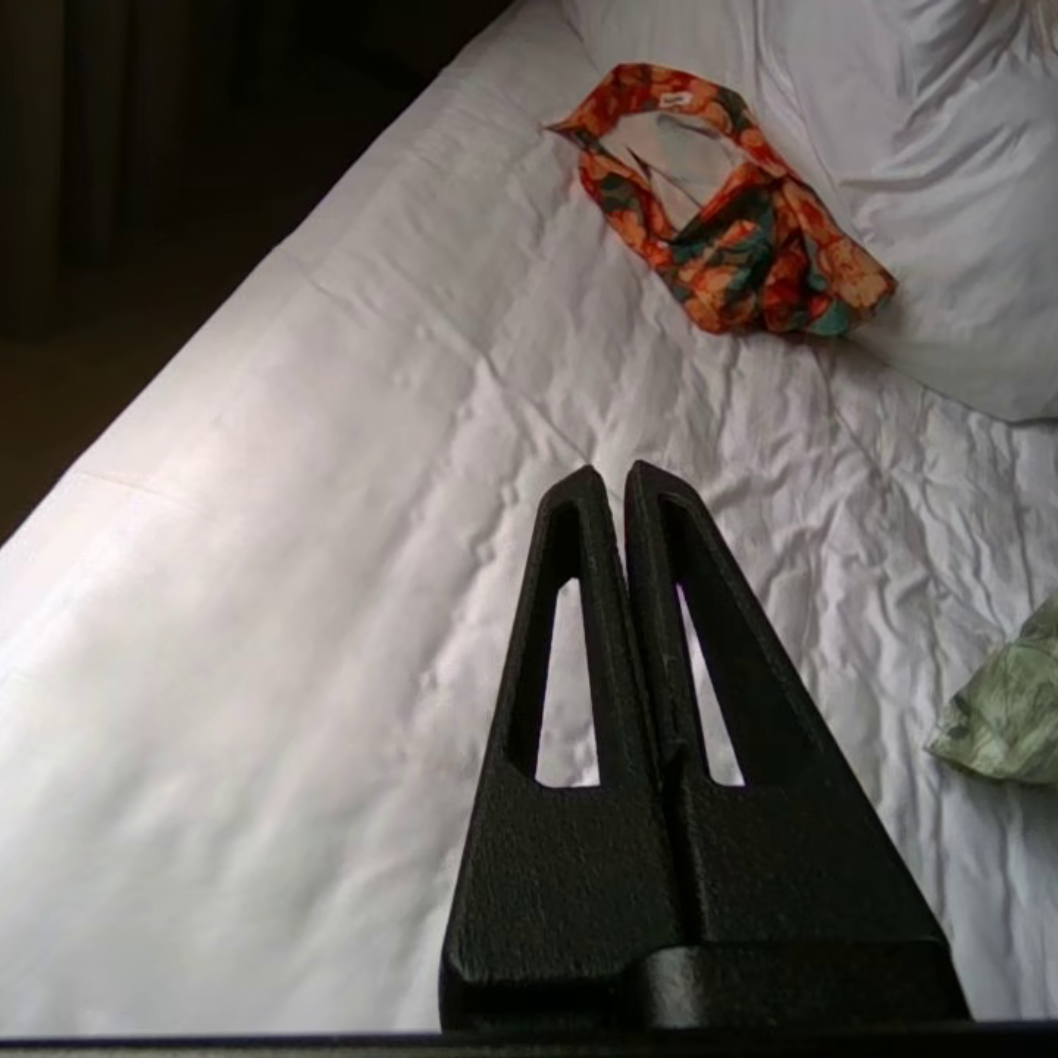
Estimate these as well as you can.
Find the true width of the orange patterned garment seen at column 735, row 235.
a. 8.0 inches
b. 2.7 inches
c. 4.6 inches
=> a.
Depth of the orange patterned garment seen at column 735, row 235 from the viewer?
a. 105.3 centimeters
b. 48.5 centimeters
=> a.
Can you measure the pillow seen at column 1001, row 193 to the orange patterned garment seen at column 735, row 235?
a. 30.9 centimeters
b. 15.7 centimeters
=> a.
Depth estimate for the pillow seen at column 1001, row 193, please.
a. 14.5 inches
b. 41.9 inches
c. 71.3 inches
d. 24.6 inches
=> b.
